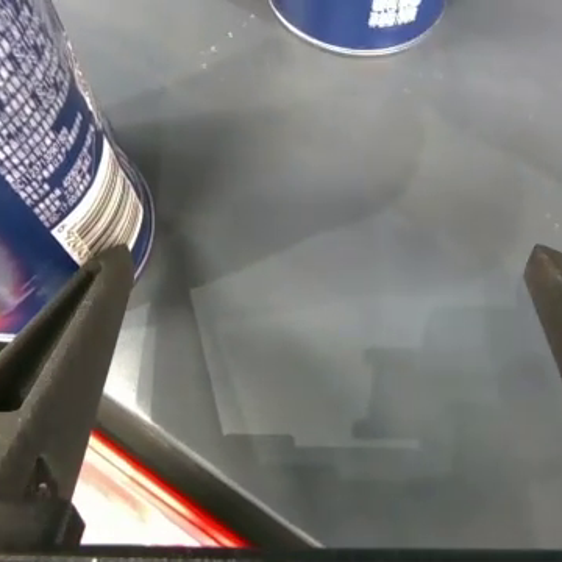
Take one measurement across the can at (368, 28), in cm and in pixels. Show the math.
Actual size ~ 5.0 cm
Edge pixels: (289, 28), (430, 28)
Apparent size = 430 - 289 = 141 px
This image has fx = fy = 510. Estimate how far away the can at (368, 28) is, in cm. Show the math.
Depth = focal length * actual size / apparent size = 510 * 5.0 / 141 = 18.1 cm
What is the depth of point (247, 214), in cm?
15.6
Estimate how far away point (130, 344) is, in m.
0.142
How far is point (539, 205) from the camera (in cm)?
16.4
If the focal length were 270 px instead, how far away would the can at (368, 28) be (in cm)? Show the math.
Depth = focal length * actual size / apparent size = 270 * 5.0 / 141 = 9.6 cm
